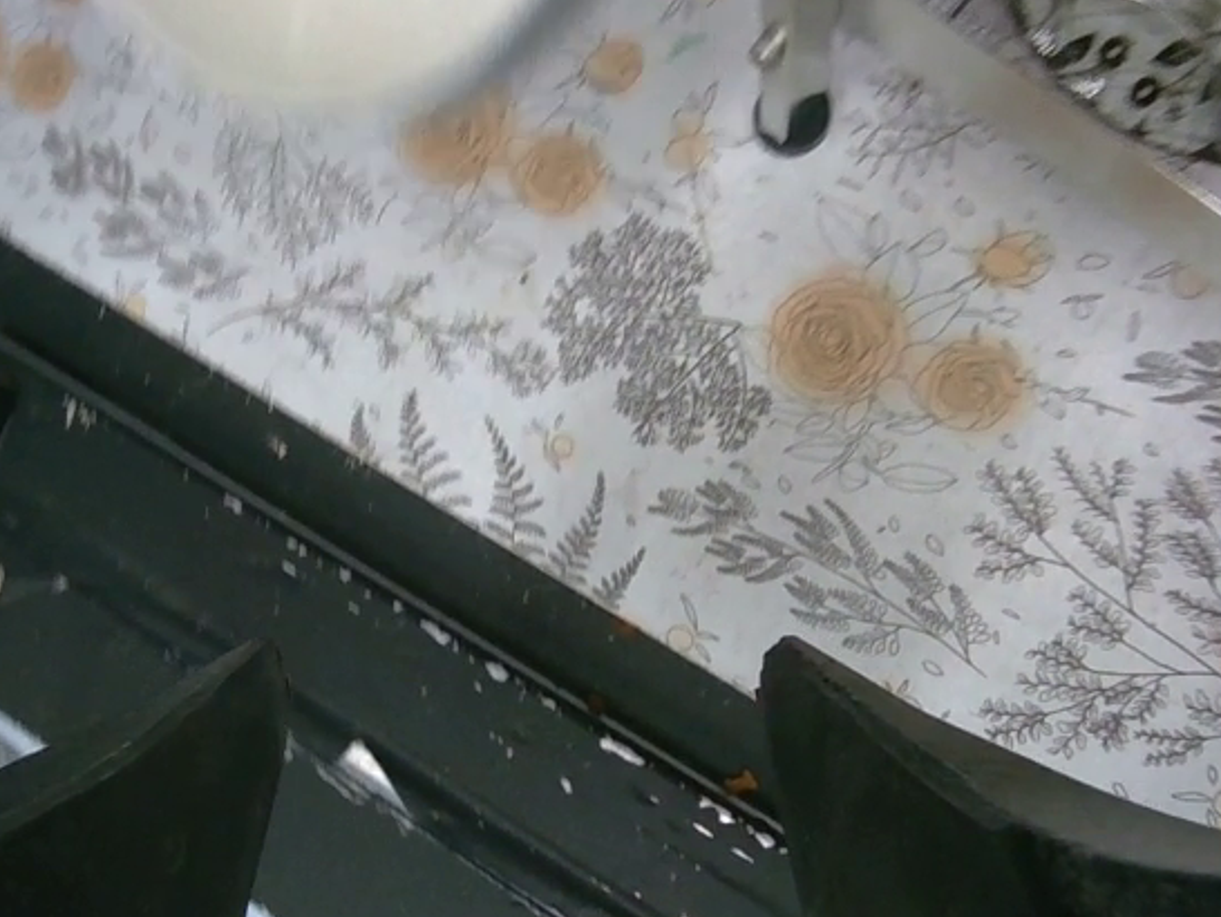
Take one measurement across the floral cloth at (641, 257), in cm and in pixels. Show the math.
Actual size ≈ 16.9 cm
Edge pixels: (479, 528), (752, 74)
Size in pixels = √((752 − 479)² + (528 − 74)²) = 530 px
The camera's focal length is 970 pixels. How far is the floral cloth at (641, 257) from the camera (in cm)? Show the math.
Depth = focal length × actual size ÷ size in pixels = 970 × 16.9 ÷ 530 = 30.9 cm
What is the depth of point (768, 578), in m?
0.30
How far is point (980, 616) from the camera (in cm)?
28.5
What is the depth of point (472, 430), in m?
0.33
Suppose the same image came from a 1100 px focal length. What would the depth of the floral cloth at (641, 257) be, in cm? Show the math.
Depth = focal length × actual size ÷ size in pixels = 1100 × 16.9 ÷ 530 = 35.1 cm
